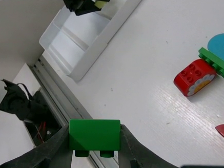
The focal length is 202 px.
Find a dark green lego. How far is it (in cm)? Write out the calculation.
Position in the image: (94, 133)
Opposite edges: (94, 150), (95, 119)
Size in pixels = √((95 − 94)² + (150 − 119)²) = 31 px
Physical size ≈ 1.9 cm
Depth = focal length × physical size ÷ size in pixels = 202 × 1.9 ÷ 31 = 12.4 cm
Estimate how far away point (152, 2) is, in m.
0.49
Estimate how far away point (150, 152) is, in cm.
9.1
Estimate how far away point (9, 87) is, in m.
0.50
